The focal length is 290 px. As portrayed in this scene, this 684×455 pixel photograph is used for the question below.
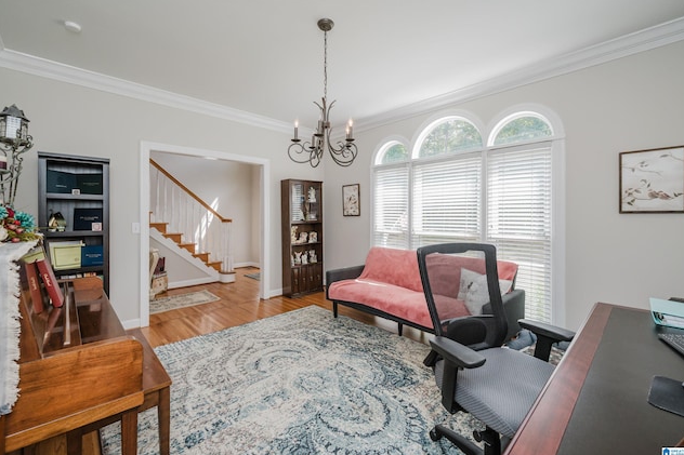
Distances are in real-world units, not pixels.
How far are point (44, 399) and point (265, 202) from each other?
3865 millimetres

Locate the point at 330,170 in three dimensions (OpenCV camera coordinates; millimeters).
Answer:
(-203, -1027, 5206)

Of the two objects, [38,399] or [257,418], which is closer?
[38,399]

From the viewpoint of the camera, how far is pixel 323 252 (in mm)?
5176

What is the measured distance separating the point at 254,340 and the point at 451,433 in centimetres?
207

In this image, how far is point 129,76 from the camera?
10.2 ft

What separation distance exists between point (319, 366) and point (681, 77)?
374 cm

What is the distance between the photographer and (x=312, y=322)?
11.5 feet

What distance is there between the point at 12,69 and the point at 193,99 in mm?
1554

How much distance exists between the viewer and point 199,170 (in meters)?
6.89

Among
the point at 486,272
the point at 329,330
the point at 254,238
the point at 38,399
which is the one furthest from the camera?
the point at 254,238

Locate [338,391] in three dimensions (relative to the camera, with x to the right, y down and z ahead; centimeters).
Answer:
(-3, 120, 212)

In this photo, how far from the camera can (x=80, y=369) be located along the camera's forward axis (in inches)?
36.7

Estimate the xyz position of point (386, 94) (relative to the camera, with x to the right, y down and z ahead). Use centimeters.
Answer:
(56, -166, 362)

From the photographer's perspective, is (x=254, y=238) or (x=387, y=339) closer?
(x=387, y=339)

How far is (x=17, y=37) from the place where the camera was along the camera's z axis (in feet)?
8.02

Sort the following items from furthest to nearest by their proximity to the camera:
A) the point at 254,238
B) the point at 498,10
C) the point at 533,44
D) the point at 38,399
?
the point at 254,238 > the point at 533,44 > the point at 498,10 > the point at 38,399

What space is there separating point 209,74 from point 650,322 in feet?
13.0

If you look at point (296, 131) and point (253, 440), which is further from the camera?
point (296, 131)

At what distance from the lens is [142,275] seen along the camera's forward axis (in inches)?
134

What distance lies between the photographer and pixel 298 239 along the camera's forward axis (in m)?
4.89

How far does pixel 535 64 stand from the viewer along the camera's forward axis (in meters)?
2.90

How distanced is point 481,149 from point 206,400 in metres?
3.60
